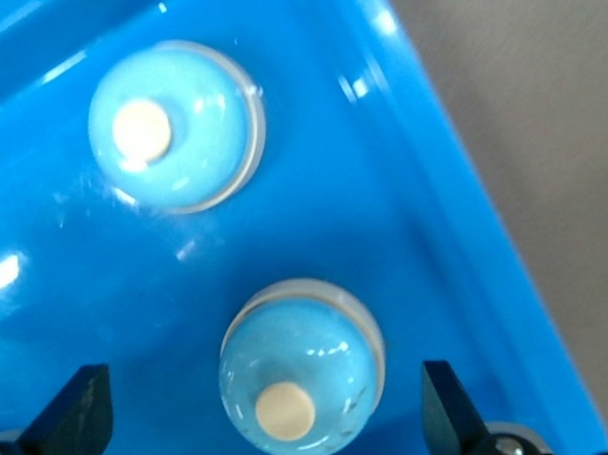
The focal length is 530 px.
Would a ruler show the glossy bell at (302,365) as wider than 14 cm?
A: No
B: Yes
A: No
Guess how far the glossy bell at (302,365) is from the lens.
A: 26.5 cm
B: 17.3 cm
B: 17.3 cm
